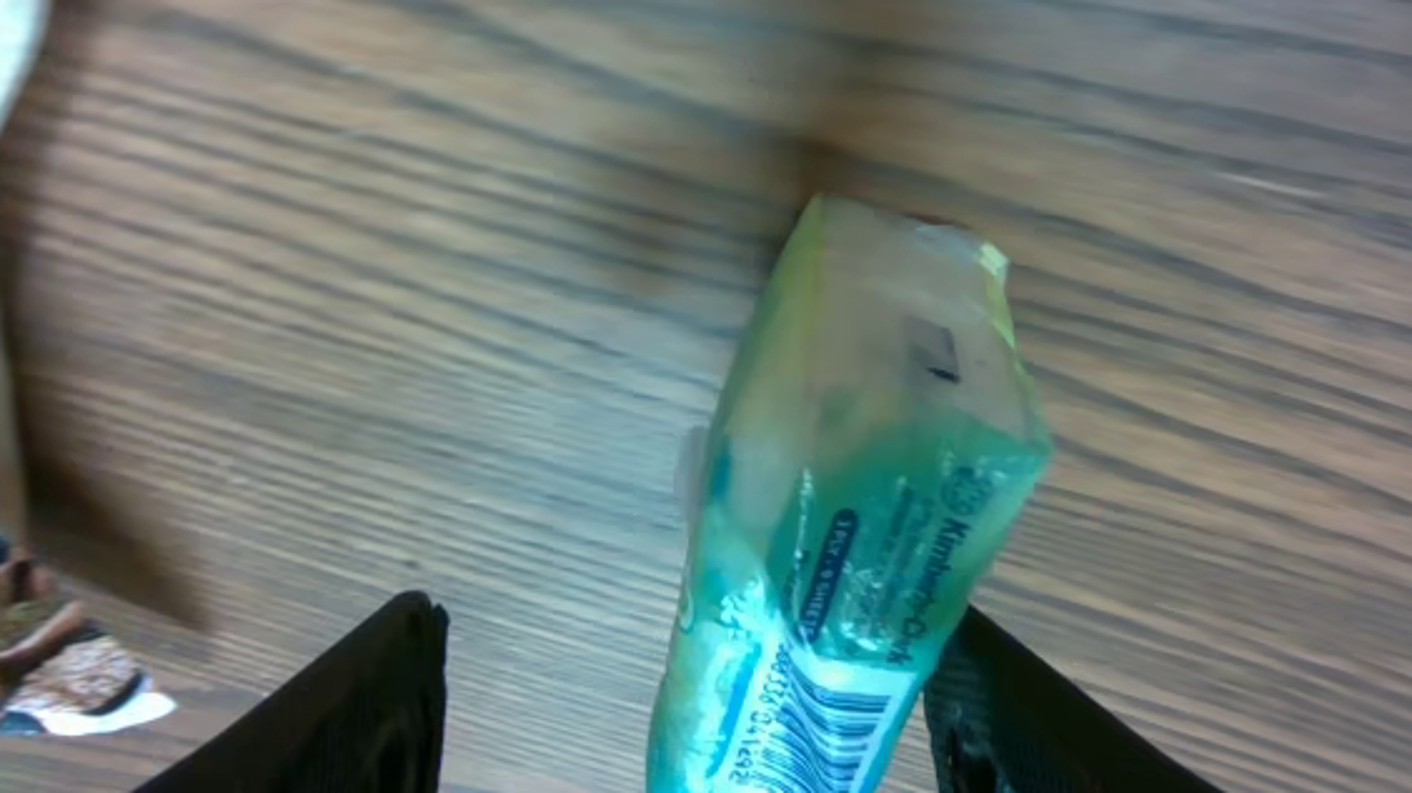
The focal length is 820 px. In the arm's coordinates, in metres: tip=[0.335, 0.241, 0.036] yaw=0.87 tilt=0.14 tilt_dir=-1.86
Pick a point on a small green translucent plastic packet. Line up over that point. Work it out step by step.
Small green translucent plastic packet: pixel (859, 474)
Where the gripper would land: (704, 640)
Offset right in the picture ≈ 0.015 m
Offset up in the picture ≈ 0.031 m
Picture right, in the arm's axes = (cos(yaw), sin(yaw)) = (cos(0.87), sin(0.87)) = (0.645, 0.764)
Picture up, in the arm's axes = (-sin(yaw), cos(yaw)) = (-0.764, 0.645)
Move = offset right × picture right + offset up × picture up = 0.015 × (0.645, 0.764) + 0.031 × (-0.764, 0.645) = (-0.014, 0.031) m
Goal = tip + move = (0.335, 0.241) + (-0.014, 0.031) = (0.321, 0.272) m
Length of the move = √((-0.014)² + 0.031²) = 0.034 m
Already lined up (within 0.02 m)? 0.034 ≥ 0.02, so no
